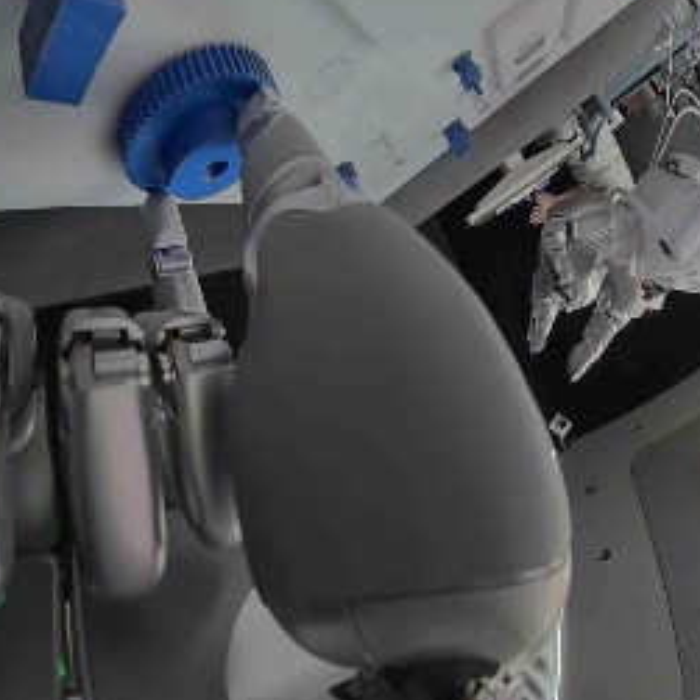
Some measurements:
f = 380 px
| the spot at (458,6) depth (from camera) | 0.136 m |
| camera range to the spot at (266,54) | 0.108 m |
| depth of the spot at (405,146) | 0.277 m |
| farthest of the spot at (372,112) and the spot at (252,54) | The spot at (372,112) |
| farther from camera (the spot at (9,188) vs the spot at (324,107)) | The spot at (324,107) |
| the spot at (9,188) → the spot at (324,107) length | 0.139 m |
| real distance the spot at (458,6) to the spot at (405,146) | 0.142 m |
